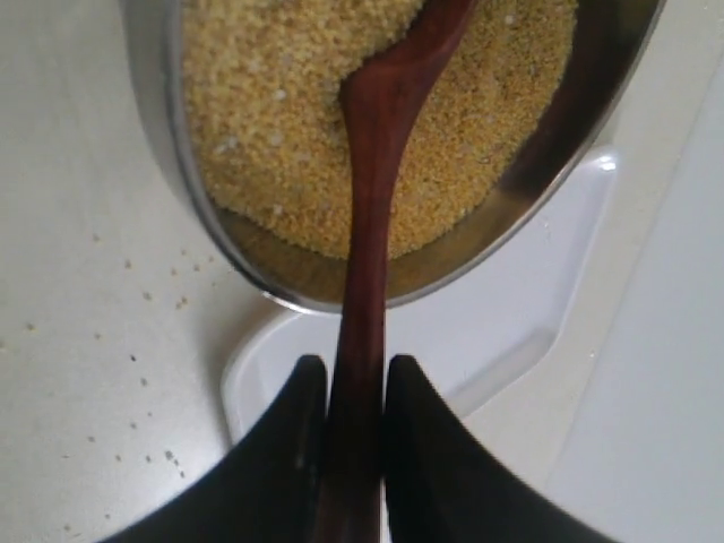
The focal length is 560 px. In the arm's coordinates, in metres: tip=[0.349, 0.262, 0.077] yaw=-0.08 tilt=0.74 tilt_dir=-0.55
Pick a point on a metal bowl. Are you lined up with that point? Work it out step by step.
Metal bowl: at (302, 279)
Spot straight below the gripper: (179, 212)
Offset right in the picture ≈ 0.003 m
Offset up in the picture ≈ 0.015 m, after correcting for the viewing angle (in raw pixels, the point is below the landing spot)
Picture right, in the arm's axes = (cos(yaw), sin(yaw)) = (cos(-0.08), sin(-0.08)) = (0.997, -0.080)
Picture up, in the arm's axes = (-sin(yaw), cos(yaw)) = (0.080, 0.997)
Move = offset right × picture right + offset up × picture up = 0.003 × (0.997, -0.080) + 0.015 × (0.080, 0.997) = (0.004, 0.015) m
Goal = tip + move = (0.349, 0.262) + (0.004, 0.015) = (0.353, 0.277) m
Distance to move = √(0.004² + 0.015²) = 0.016 m
Lined up (within 0.02 m)? 0.016 < 0.02, so yes
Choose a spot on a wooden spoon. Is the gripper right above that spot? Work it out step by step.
Wooden spoon: at (382, 96)
Spot straight below the gripper: (179, 212)
Offset right in the picture ≈ 0.026 m
Offset up in the picture ≈ 0.052 m
Picture right, in the arm's axes = (cos(yaw), sin(yaw)) = (cos(-0.08), sin(-0.08)) = (0.997, -0.080)
Picture up, in the arm's axes = (-sin(yaw), cos(yaw)) = (0.080, 0.997)
Move = offset right × picture right + offset up × picture up = 0.026 × (0.997, -0.080) + 0.052 × (0.080, 0.997) = (0.030, 0.050) m
Goal = tip + move = (0.349, 0.262) + (0.030, 0.050) = (0.379, 0.312) m
Distance to move = √(0.030² + 0.050²) = 0.058 m
Lined up (within 0.02 m)? 0.058 ≥ 0.02, so no
